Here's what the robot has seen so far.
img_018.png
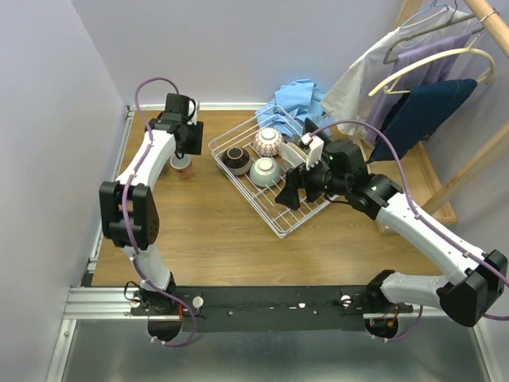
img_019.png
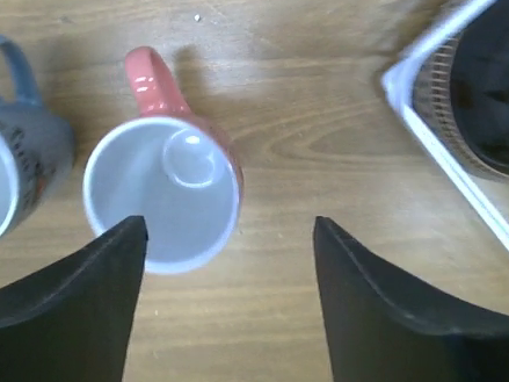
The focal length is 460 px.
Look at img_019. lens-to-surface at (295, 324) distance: 30.9 cm
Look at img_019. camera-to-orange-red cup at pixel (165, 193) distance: 24.8 cm
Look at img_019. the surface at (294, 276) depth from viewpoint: 29.9 cm
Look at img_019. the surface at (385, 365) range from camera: 7.3 cm
